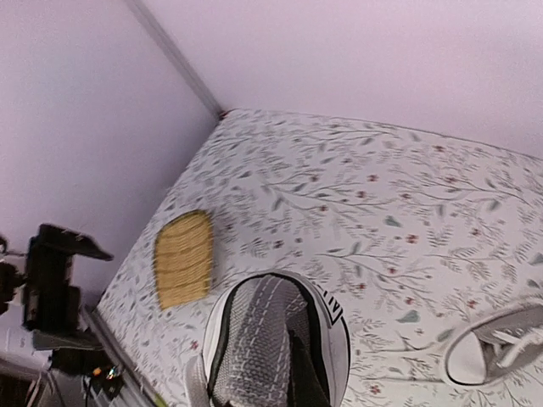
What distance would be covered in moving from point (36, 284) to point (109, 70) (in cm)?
58.8

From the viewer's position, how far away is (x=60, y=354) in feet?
1.406

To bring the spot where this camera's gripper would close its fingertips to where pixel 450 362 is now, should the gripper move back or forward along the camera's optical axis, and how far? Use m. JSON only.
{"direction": "forward", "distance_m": 0.179}

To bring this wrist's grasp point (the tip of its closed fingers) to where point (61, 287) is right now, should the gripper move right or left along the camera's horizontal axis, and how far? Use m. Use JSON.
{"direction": "left", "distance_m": 0.228}

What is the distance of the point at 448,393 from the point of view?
277mm

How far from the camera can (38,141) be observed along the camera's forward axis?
0.511 meters

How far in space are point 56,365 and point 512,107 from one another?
0.976m

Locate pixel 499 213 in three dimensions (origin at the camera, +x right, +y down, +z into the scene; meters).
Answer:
(0.366, 0.019, 0.368)

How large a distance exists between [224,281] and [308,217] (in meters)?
0.200

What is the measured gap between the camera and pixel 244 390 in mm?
62

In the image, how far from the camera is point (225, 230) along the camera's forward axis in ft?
1.970

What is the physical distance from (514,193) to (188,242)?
2.135 feet

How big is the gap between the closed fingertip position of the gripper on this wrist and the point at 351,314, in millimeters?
351

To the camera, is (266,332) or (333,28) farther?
(333,28)

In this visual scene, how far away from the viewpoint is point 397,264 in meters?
0.412

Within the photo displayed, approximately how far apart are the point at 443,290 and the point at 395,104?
352 mm

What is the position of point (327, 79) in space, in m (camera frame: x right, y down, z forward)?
(0.114, -0.251, 0.552)

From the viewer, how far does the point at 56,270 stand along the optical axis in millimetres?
240

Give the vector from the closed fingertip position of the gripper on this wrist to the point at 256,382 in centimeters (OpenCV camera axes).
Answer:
(-0.6, -0.5, -2.7)

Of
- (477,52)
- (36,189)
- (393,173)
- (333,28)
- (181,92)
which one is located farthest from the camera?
(181,92)

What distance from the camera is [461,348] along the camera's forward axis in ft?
0.901

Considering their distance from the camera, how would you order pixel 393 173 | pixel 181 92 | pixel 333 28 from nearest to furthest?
pixel 333 28, pixel 393 173, pixel 181 92

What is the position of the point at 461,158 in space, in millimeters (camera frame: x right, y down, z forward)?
(345, -78, 446)

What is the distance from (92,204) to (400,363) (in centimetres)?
76.4

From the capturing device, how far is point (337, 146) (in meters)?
0.592

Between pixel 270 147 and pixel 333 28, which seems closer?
pixel 333 28

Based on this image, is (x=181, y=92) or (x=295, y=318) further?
(x=181, y=92)
